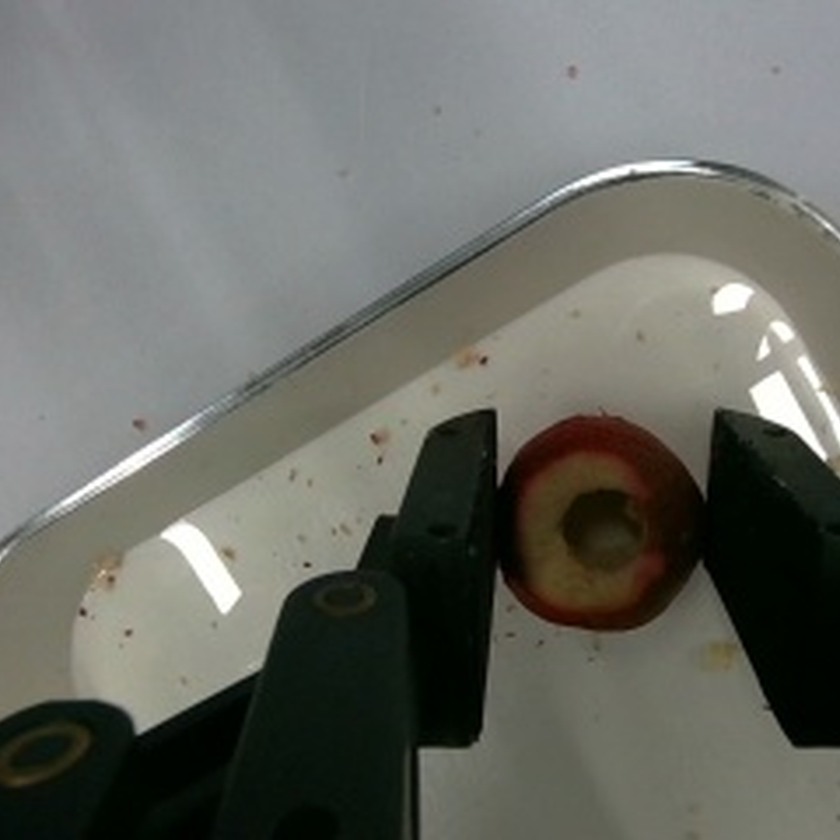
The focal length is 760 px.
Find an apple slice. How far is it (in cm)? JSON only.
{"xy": [603, 498], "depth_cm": 8.3}
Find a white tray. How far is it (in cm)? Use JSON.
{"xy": [638, 306], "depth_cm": 11.5}
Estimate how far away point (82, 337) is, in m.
0.13
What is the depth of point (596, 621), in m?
0.08
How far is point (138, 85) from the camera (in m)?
0.13
